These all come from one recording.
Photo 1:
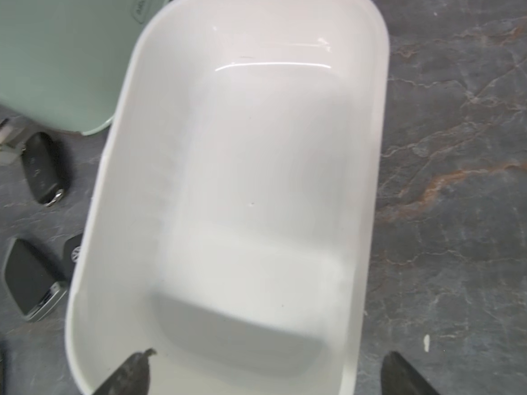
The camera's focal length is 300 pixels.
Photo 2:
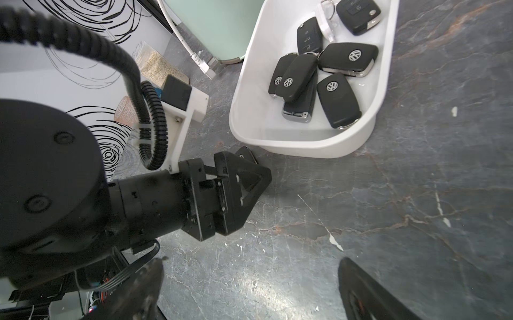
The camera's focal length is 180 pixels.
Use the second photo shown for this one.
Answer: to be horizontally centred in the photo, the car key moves left.
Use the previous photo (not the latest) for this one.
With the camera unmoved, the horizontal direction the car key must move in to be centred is right.
